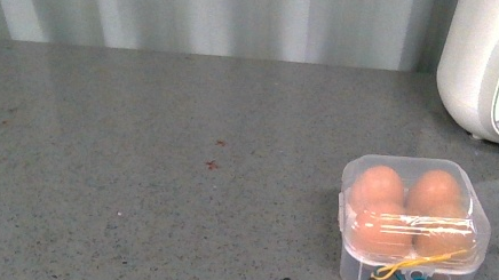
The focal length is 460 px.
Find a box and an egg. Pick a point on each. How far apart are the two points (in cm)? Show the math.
Box: at (413, 220), depth ≈ 31.5 cm
Egg: at (378, 185), depth ≈ 34.6 cm
Difference in the image plane ≈ 3.0 cm
Depth difference = 34.6 - 31.5 = 3.1 cm
Straight-line distance = √(difference in the image plane² + depth difference²) = √(3.0² + 3.1²) = 4.3 cm
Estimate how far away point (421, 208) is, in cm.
33.2
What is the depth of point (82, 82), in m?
0.617
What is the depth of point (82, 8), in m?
0.707
